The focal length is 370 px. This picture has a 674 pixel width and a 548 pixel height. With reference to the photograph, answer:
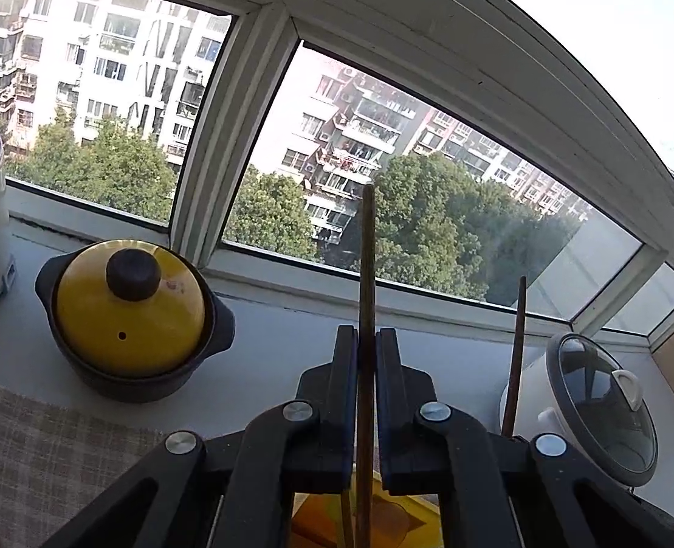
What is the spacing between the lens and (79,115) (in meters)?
0.33

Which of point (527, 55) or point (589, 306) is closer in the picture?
point (527, 55)

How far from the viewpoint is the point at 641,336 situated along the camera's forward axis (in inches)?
41.93

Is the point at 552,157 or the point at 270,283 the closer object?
the point at 552,157

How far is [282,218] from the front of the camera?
1.571ft

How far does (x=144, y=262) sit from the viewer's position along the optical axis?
0.944 feet

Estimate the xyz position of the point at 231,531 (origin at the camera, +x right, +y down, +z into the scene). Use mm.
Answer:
(-17, 41, 48)

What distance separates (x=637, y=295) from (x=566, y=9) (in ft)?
3.02

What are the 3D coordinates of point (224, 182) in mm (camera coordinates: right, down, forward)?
(-124, -98, 390)

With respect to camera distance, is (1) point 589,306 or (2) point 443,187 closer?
(2) point 443,187

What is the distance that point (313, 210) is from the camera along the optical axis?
1.572ft

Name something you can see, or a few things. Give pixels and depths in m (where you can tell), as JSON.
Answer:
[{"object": "yellow-lidded dark pot", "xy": [131, 315], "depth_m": 0.273}, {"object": "brown wooden chopstick", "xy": [367, 261]}]

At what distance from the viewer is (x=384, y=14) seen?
0.26 metres

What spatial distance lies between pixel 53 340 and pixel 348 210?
0.39 m

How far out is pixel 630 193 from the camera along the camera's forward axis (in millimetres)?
452

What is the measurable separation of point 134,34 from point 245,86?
0.478 ft

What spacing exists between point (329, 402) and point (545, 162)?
0.47m

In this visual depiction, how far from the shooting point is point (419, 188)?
1.571 feet
